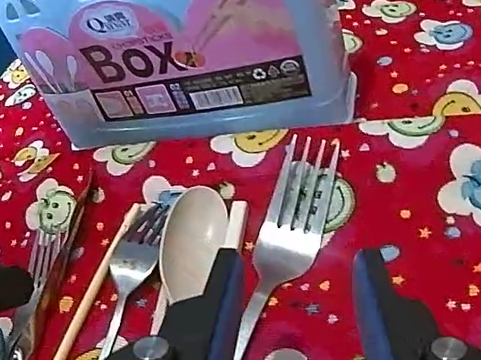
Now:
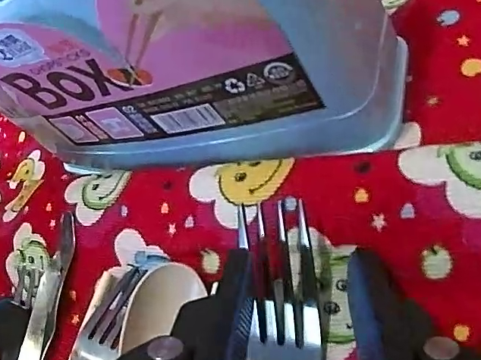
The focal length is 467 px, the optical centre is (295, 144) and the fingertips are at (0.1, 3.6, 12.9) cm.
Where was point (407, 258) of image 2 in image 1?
[366, 170]
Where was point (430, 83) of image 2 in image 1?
[372, 97]
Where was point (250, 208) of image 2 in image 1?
[260, 153]
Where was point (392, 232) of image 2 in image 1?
[355, 157]
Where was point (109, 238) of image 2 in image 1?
[138, 183]
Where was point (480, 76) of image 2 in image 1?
[405, 93]
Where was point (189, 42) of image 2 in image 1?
[241, 39]
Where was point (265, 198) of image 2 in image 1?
[270, 147]
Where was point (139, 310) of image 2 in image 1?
[176, 217]
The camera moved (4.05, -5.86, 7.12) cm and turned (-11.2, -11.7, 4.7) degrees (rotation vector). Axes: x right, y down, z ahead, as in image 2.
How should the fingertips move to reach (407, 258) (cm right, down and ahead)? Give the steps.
Match in image 1: (366, 170)
Lens distortion: small
Without the rotation = (366, 170) rotated by (11.2, 11.7, -4.7) degrees = (468, 66)
Disparity in y = 66 - 258 = -192 px
Pixels from centre = 66 - 144 = -78 px
Depth = (focal length * move down - pixels from centre * move ahead) / disparity = (467 * (-5.86) - (-78) * 7.12) / (-192) = (-2736.62 - (-555.36)) / (-192) = -2181.26 / (-192) = 11.4 cm
Right of the camera = (x - centre x) * depth / focal length = (407 - 295) * 11.4 / 467 = 2.7 cm
Down from the camera = (y - centre y) * depth / focal length = (258 - 144) * 11.4 / 467 = 2.8 cm
From the fingertips = (right, down, depth) - fingertips = (2.7, 2.8, 11.4) - (0.1, 3.6, 12.9) = (2.6, -0.8, -1.5) cm
Would the fingertips close on that exact spot? maybe
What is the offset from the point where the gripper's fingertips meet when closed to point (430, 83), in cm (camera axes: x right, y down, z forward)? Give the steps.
Match in image 1: (372, 97)
Lens distortion: small
Without the rotation = (372, 97) rotated by (11.2, 11.7, -4.7) degrees = (472, -15)
Disparity in y = -15 - 83 = -98 px
Pixels from centre = -15 - 144 = -159 px
Depth = (focal length * move down - pixels from centre * move ahead) / disparity = (467 * (-5.86) - (-159) * 7.12) / (-98) = (-2736.62 - (-1132.08)) / (-98) = -1604.54 / (-98) = 16.4 cm
Right of the camera: about 4.9 cm
Down from the camera: about -2.2 cm
From the fingertips = (right, down, depth) - fingertips = (4.9, -2.2, 16.4) - (0.1, 3.6, 12.9) = (4.8, -5.8, 3.5) cm
Would the fingertips close on that exact spot? no
